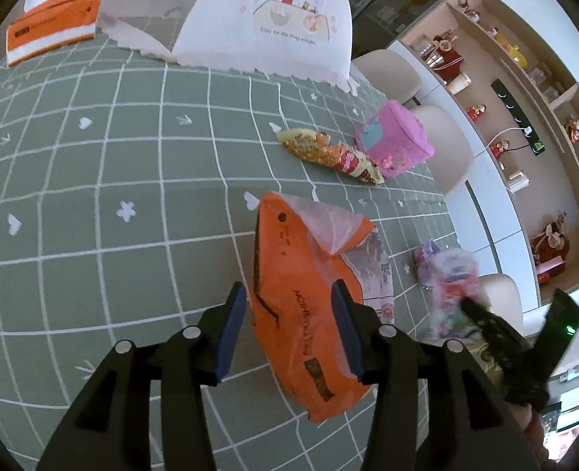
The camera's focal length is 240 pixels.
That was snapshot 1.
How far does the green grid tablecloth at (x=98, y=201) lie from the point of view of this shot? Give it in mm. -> I'd estimate 123 mm.
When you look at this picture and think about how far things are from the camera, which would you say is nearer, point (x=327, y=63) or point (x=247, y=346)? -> It looks like point (x=247, y=346) is nearer.
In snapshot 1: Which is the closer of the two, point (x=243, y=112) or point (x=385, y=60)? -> It's point (x=243, y=112).
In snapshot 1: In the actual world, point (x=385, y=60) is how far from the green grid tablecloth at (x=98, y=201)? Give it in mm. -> It comes to 1310 mm.
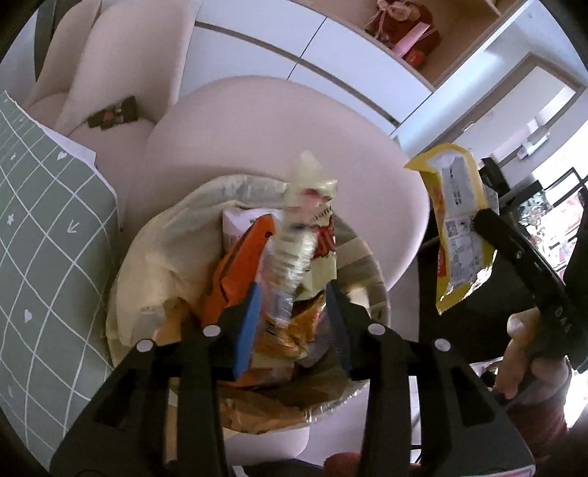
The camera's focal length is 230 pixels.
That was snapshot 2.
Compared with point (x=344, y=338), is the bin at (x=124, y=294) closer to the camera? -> Nope.
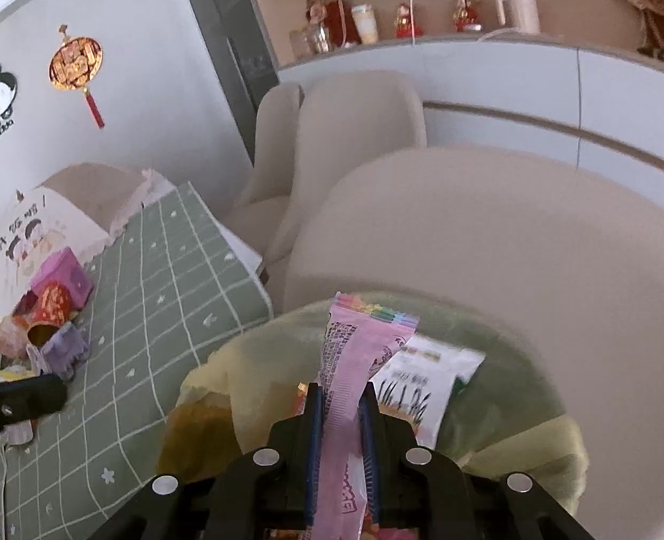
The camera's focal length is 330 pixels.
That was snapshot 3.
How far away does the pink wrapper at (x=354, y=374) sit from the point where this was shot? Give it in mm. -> Somewhere near 114 mm.
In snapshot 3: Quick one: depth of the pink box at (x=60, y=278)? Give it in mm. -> Maybe 381 mm.
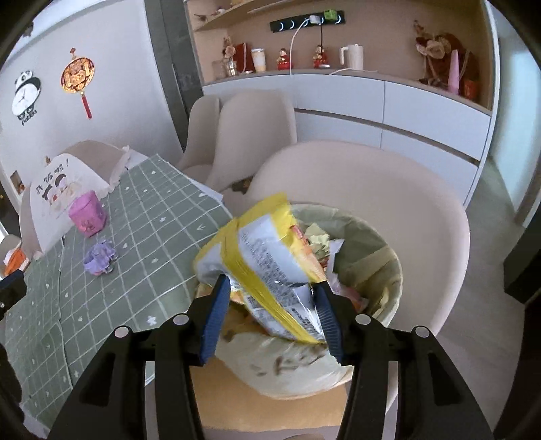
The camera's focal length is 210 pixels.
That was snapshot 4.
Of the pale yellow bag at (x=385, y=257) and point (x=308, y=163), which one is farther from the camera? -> It would be point (x=308, y=163).
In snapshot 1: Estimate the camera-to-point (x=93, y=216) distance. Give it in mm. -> Looks like 119 mm.
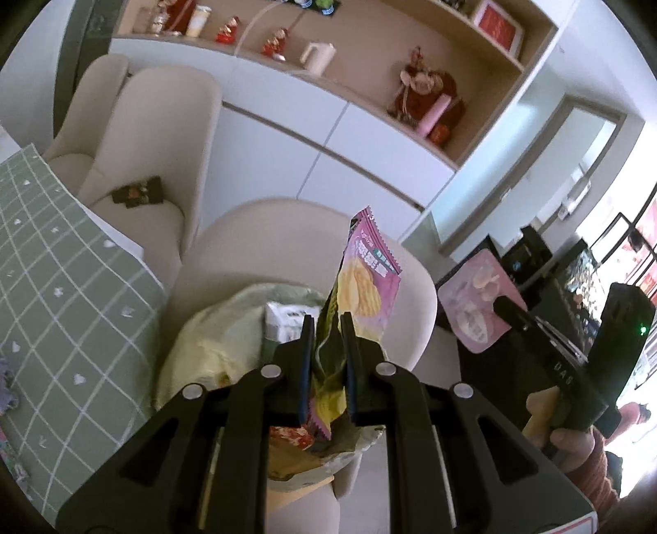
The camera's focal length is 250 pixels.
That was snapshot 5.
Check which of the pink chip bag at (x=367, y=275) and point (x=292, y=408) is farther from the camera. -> The pink chip bag at (x=367, y=275), I'd say.
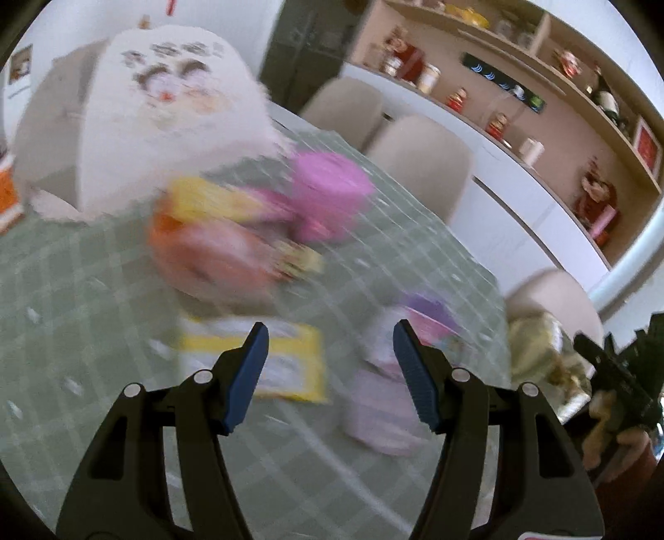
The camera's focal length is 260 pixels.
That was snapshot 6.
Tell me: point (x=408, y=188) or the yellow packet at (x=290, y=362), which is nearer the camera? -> The yellow packet at (x=290, y=362) is closest.
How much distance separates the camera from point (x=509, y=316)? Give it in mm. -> Its depth is about 412 mm.
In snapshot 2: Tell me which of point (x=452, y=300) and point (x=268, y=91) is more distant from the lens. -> Farther: point (x=268, y=91)
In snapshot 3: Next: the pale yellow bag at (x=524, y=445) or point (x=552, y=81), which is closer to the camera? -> It looks like the pale yellow bag at (x=524, y=445) is nearer.
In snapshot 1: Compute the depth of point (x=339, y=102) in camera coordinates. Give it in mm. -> Roughly 363 mm from the viewpoint.
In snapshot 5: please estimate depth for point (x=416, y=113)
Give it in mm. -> 841 mm from the camera.
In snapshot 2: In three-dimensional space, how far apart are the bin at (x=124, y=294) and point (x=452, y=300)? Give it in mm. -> Looks like 233 mm.
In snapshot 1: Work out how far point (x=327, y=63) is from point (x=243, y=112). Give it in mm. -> Just about 258 mm.
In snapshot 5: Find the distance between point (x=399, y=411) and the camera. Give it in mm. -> 57 mm.
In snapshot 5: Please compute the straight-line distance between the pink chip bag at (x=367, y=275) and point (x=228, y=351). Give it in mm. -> The distance is about 145 mm.
